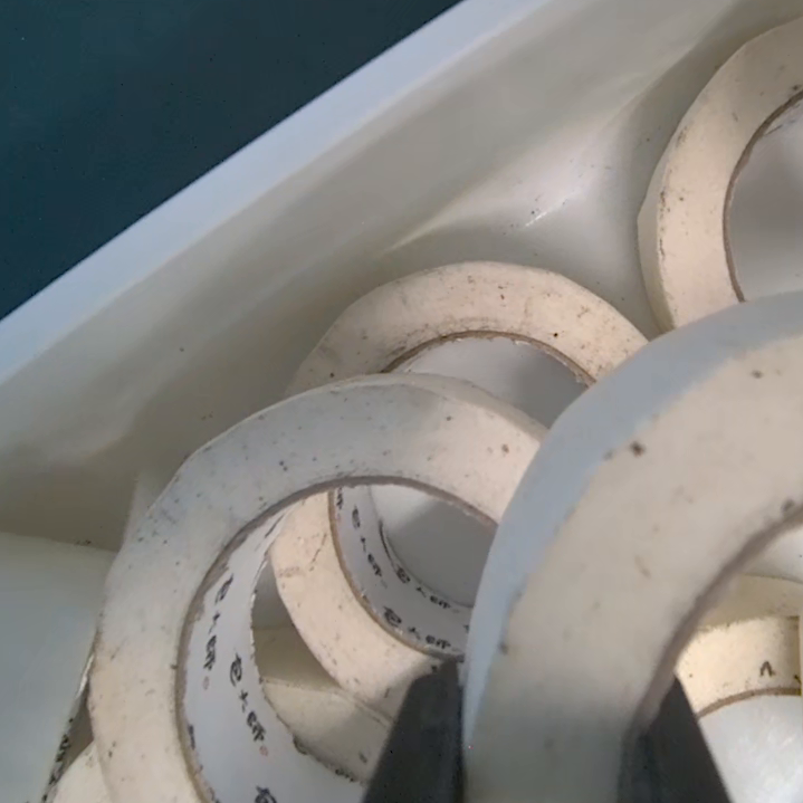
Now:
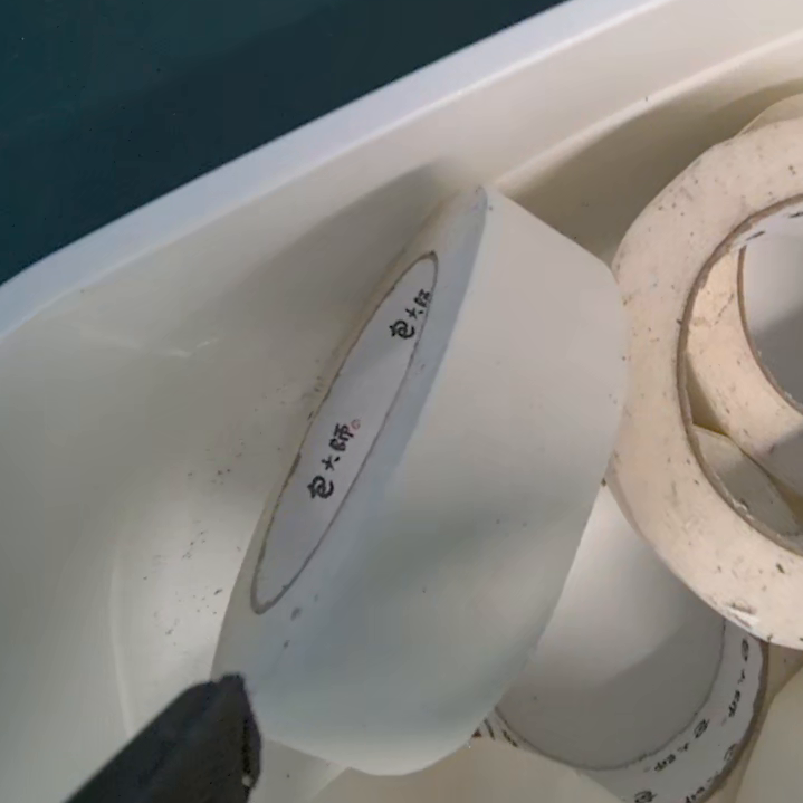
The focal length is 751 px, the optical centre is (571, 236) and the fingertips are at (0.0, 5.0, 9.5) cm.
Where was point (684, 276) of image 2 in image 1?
[174, 611]
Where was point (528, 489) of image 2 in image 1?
out of view
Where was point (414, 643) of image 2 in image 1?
out of view
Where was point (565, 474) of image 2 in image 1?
out of view
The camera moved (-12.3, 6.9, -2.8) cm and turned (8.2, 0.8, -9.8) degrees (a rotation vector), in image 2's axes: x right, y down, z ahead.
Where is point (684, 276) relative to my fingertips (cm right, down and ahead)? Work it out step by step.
Same point in image 1: (174, 611)
Lens distortion: small
With the camera's turn undone = (174, 611) rotated by (-8.2, -0.8, 9.8) degrees = (54, 676)
Shift in x = 54 - 684 = -630 px
Pixels from centre = 54 - 571 = -517 px
Depth = (focal length * move right - pixels from centre * move ahead) / shift = (751 * (-12.3) - (-517) * (-2.8)) / (-630) = (-9237.3 - 1447.6) / (-630) = -10684.9 / (-630) = 17.0 cm
Right of the camera = (x - centre x) * depth / focal length = (684 - 571) * 17.0 / 751 = 2.6 cm
Down from the camera = (y - centre y) * depth / focal length = (276 - 236) * 17.0 / 751 = 0.9 cm
Offset = (right, down, depth) - fingertips = (2.6, 0.9, 17.0) - (0.0, 5.0, 9.5) = (2.6, -4.1, 7.5) cm
Would the fingertips close on that exact spot? no
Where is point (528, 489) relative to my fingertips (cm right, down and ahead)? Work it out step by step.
Same point in image 1: out of view, so can't triangulate
Depth by eye ~ 13.1 cm
Right of the camera ~ -0.7 cm
Down from the camera ~ 4.1 cm
Offset = (right, down, depth) - fingertips = (-0.7, 4.1, 13.1) - (0.0, 5.0, 9.5) = (-0.7, -0.9, 3.6) cm
Would the fingertips close on that exact spot? no
